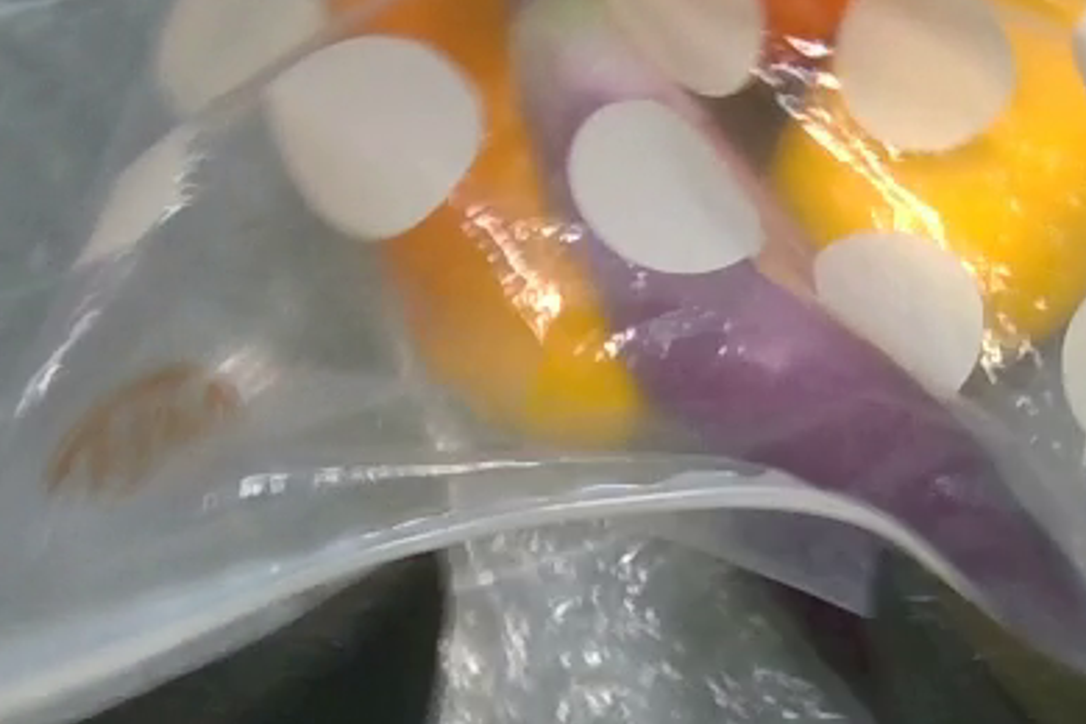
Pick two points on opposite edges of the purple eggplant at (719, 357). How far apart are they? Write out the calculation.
Actual size ≈ 2.8 cm
Opposite edges: (658, 405), (805, 290)
Size in pixels = √((805 - 658)² + (405 - 290)²) = 187 px
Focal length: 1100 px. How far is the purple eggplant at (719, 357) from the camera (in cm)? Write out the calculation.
Depth = focal length · actual size / size in pixels = 1100 · 2.8 / 187 = 16.5 cm
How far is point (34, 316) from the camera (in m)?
0.246
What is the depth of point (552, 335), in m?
0.154
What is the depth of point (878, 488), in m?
0.163
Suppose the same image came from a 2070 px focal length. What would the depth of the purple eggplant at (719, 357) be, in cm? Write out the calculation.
Depth = focal length · actual size / size in pixels = 2070 · 2.8 / 187 = 31.0 cm
